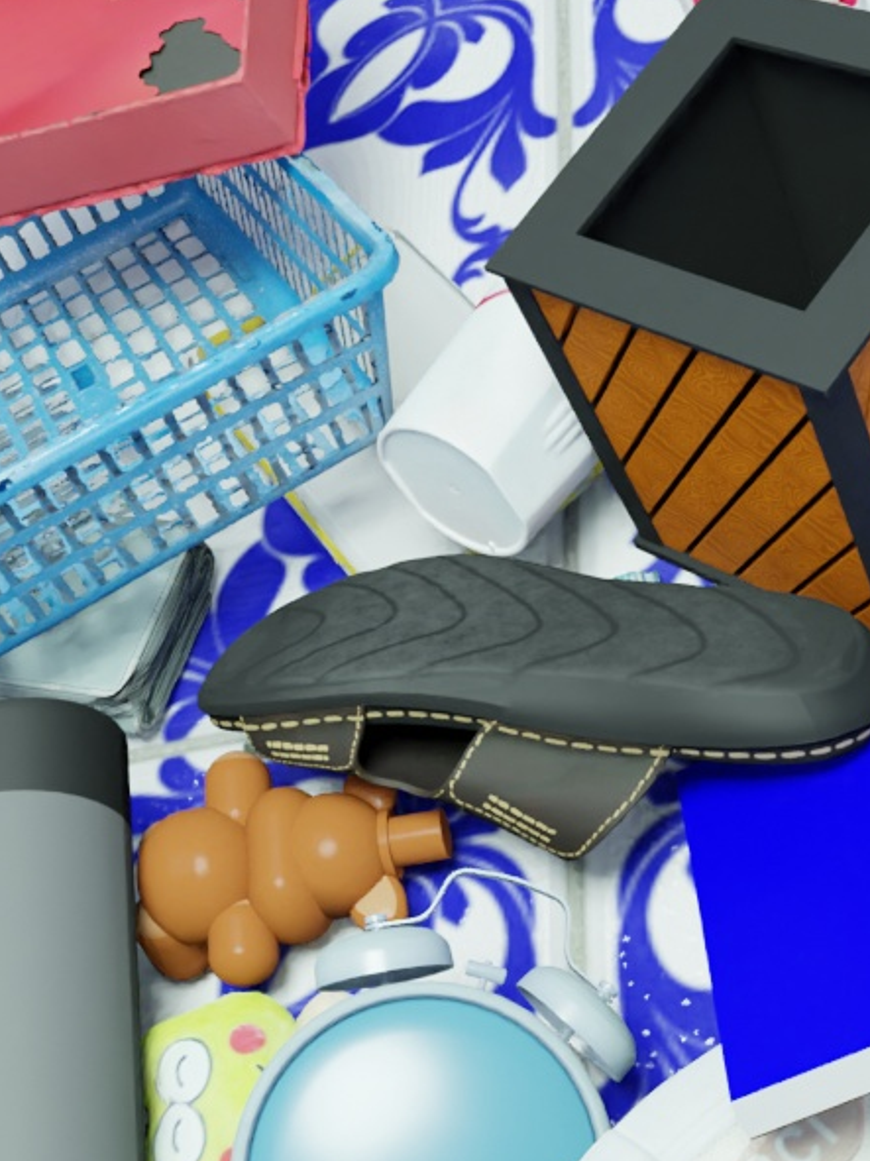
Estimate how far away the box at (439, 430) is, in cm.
81.2
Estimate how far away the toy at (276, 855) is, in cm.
69.8
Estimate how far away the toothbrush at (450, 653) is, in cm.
73.9
